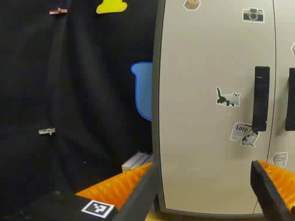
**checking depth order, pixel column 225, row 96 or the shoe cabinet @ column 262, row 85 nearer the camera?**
the shoe cabinet @ column 262, row 85

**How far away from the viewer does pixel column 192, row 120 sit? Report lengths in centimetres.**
about 40.6 centimeters

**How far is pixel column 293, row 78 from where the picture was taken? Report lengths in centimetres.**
about 26.6 centimeters

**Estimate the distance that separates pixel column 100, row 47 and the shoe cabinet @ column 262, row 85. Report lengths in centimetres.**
about 81.6 centimeters

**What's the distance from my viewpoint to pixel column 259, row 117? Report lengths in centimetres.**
about 31.6 centimeters

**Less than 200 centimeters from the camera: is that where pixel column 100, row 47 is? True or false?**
true

